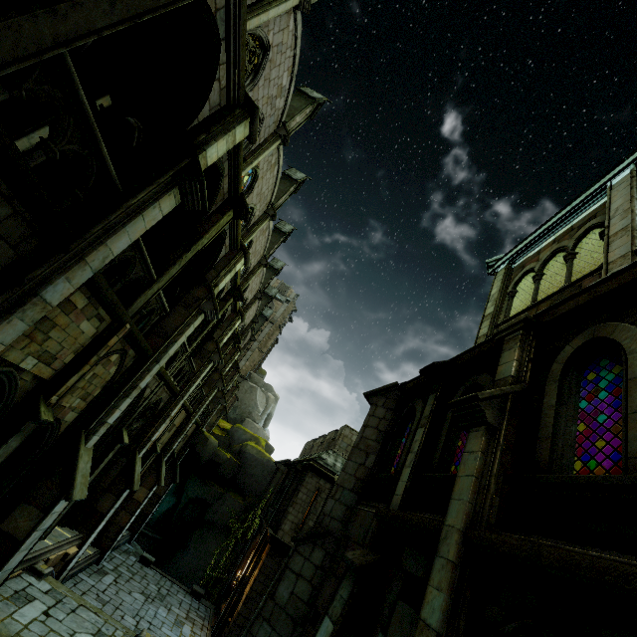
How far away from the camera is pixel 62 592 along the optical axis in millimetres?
9453

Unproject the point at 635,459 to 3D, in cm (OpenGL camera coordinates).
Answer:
(298, -132, -299)

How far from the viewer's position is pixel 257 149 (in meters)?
16.2

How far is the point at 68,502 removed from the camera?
909cm

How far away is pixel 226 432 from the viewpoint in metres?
35.0

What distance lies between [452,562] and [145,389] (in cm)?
1196

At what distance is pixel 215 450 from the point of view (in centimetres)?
2834

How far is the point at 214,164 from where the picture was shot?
8.98m

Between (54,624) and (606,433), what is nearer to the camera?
(606,433)

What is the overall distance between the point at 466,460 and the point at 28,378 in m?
8.50

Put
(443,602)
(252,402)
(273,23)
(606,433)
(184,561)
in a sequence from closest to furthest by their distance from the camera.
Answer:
(443,602)
(606,433)
(273,23)
(184,561)
(252,402)

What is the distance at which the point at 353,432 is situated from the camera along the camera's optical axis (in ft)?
75.0

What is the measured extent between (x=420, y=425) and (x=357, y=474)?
2483 mm

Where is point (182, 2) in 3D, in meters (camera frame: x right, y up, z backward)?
(-2.14, 4.98, -5.02)

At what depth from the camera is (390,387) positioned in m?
9.69

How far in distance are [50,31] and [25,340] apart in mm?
5013

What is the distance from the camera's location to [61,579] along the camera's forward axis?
1257 centimetres

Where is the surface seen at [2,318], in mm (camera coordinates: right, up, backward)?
(-4806, -8, -4844)

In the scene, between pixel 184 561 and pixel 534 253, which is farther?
pixel 184 561

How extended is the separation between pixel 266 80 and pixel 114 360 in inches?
514

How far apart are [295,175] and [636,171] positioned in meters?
20.8

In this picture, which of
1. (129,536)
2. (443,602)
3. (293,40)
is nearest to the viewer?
(443,602)
